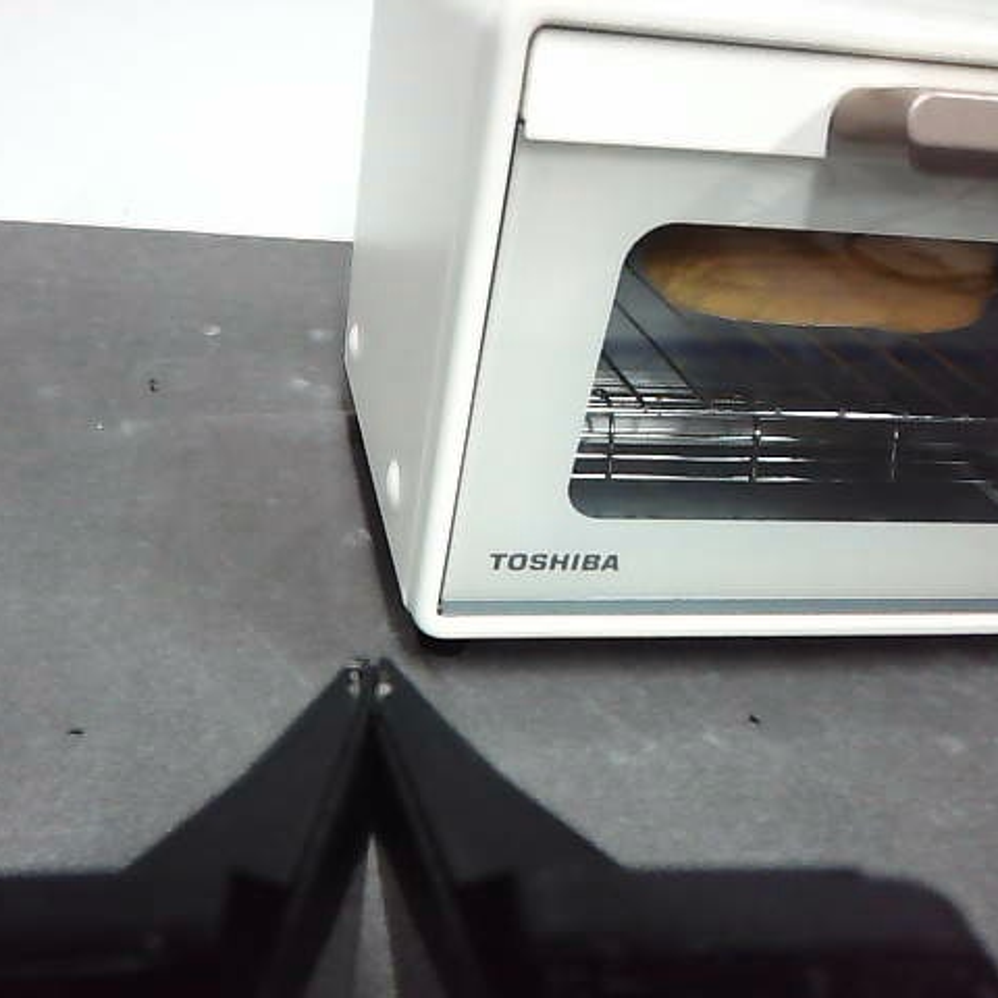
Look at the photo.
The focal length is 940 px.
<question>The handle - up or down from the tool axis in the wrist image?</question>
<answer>up</answer>
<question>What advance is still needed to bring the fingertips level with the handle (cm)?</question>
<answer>11.7</answer>
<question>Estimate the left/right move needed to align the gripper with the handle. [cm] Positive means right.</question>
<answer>12.5</answer>
